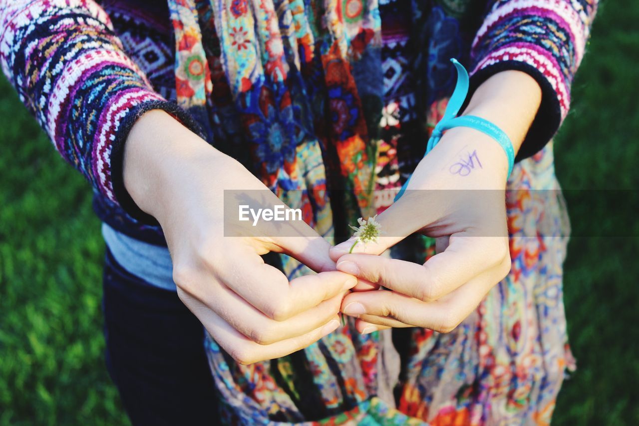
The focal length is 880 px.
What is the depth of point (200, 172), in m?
0.493
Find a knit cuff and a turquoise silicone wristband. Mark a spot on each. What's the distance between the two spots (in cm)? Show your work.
Knit cuff: pixel (120, 152), depth ≈ 50.8 cm
Turquoise silicone wristband: pixel (465, 123), depth ≈ 53.8 cm
Offset in the image plane ≈ 20.6 cm
Depth offset = 53.8 − 50.8 = 3.0 cm
Straight-line distance = √(offset in the image plane² + depth offset²) = √(20.6² + 3.0²) = 20.8 cm
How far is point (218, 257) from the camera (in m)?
0.476
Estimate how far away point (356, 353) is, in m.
0.641
